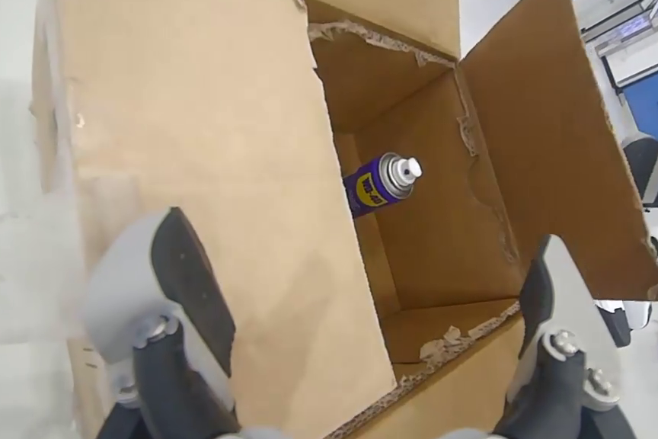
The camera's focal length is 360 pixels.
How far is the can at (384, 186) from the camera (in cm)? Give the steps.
True size: about 4.4 cm
Edges: (374, 157), (391, 204)
Size in pixels = sqrt((391 - 374)^2 + (204 - 157)^2) = 50 px
Depth = focal length * true size / size in pixels = 360 * 4.4 / 50 = 31.7 cm
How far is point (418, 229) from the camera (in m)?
0.389
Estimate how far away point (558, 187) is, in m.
0.279
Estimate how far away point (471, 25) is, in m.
2.384
